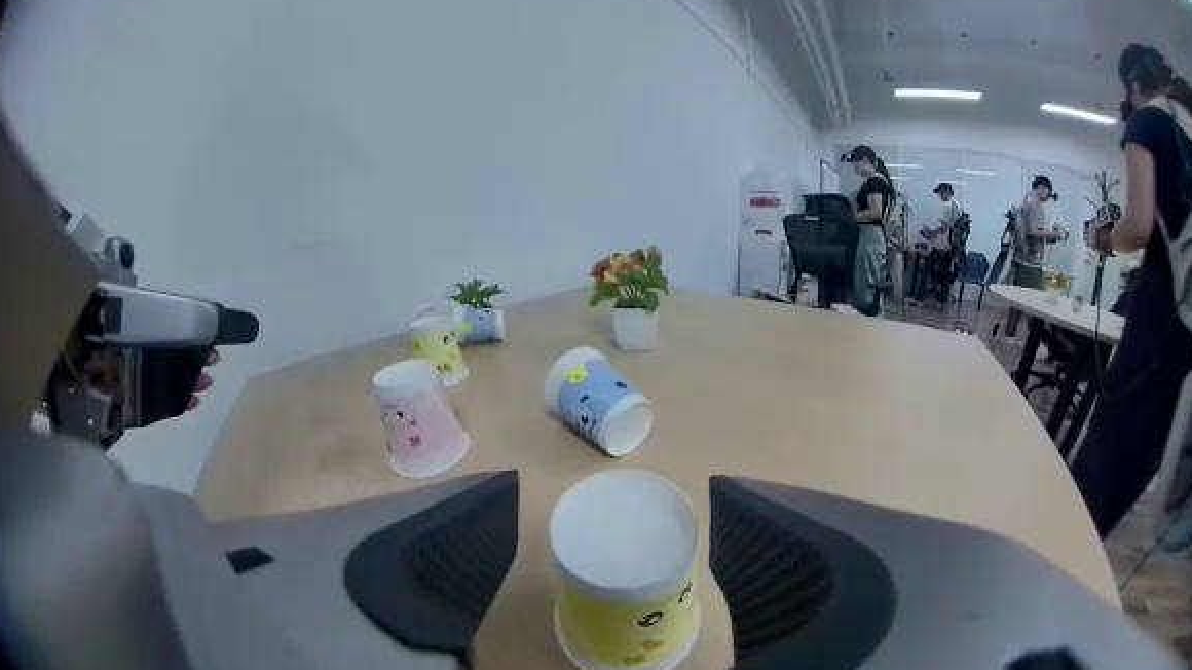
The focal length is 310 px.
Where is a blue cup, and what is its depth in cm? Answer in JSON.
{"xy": [597, 399], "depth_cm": 24.5}
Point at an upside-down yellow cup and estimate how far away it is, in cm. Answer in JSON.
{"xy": [623, 576], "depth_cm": 7.2}
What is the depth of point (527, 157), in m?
0.806
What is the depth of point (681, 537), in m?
0.082
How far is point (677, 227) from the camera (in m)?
1.409
